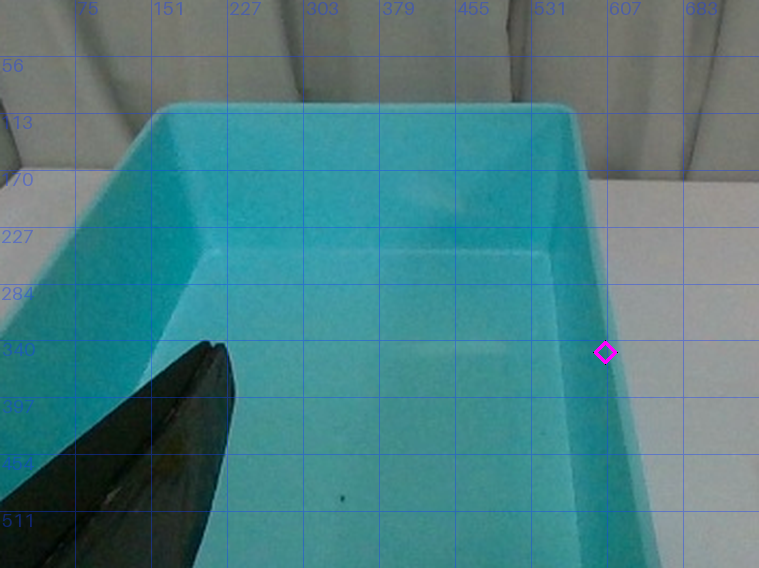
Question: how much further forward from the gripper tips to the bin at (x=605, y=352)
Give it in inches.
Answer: ~6.4 inches

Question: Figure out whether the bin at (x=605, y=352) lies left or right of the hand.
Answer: right

